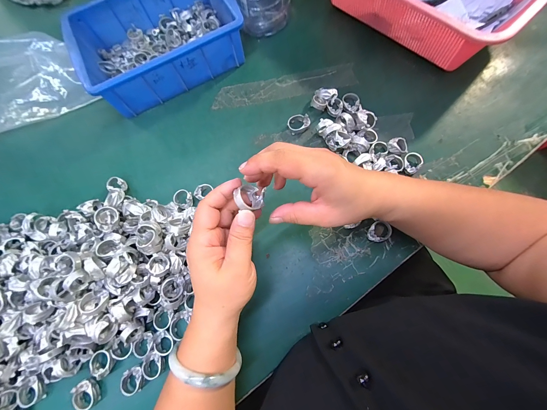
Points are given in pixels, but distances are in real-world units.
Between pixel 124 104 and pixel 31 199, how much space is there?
19.9cm

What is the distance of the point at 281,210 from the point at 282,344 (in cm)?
16.4

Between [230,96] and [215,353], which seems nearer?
[215,353]

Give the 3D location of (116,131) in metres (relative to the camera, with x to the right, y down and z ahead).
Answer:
(-0.256, -0.120, 0.388)

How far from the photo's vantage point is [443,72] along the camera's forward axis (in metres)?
0.358

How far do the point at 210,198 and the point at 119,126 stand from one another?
292 millimetres

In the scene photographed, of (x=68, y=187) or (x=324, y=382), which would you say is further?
(x=68, y=187)

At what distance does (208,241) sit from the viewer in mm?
204

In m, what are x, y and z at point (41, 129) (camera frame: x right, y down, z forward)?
(-0.388, -0.127, 0.398)

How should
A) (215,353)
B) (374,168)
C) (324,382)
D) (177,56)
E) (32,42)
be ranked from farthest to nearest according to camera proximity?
(32,42) > (177,56) > (374,168) > (215,353) > (324,382)

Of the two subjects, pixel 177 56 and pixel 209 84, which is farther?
pixel 209 84

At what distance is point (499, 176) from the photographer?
1.028ft

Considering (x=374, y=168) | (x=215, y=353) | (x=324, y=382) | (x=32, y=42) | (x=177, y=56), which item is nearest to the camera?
(x=324, y=382)

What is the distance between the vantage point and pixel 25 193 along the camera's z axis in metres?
0.360

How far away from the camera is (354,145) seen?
326 millimetres

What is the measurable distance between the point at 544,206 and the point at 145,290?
441mm

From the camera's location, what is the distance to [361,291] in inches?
11.38

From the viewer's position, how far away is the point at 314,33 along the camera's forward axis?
40.8 centimetres

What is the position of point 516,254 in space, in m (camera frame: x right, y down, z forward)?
(0.238, 0.048, 0.233)

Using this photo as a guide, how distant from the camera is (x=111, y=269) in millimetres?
256

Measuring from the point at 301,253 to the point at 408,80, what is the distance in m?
0.307

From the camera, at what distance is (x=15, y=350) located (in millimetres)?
266

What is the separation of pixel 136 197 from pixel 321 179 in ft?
0.919
